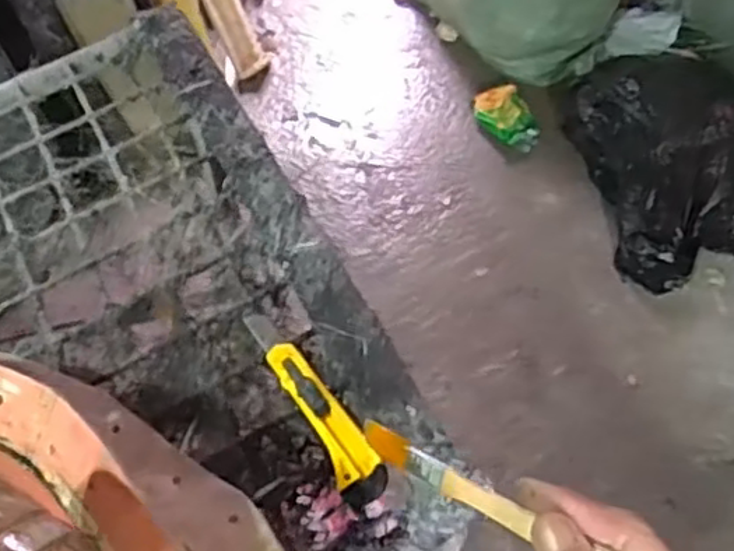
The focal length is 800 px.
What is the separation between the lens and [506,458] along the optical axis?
1.471 metres

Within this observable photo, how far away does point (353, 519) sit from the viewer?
60.5 cm

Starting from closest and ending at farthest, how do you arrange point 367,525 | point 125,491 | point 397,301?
point 125,491
point 367,525
point 397,301

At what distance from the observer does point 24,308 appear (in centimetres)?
72.5

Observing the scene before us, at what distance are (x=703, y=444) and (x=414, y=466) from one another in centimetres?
132.7

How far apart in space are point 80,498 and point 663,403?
53.81 inches

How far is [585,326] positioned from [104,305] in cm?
108.3

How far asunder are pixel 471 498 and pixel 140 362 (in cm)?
43.0

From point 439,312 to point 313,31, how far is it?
894mm

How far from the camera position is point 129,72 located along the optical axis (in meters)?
0.845

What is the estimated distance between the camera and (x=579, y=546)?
0.299 metres

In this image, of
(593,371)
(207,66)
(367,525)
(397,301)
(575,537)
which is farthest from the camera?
(397,301)

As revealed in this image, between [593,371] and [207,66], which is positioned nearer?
[207,66]

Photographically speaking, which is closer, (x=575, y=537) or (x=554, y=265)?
(x=575, y=537)

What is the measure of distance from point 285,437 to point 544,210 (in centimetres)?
124.3

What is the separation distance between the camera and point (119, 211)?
0.764 meters

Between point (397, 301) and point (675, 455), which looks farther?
point (397, 301)

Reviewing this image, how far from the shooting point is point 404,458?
1.159 feet

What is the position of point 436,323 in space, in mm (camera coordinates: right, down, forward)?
(143, 99, 1635)

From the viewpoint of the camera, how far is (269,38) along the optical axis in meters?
2.082

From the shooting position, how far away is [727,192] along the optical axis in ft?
5.448

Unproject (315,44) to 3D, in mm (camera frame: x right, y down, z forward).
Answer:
(-134, -602, 2072)

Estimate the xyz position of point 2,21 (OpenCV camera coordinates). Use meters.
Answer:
(-0.700, -0.487, 1.546)
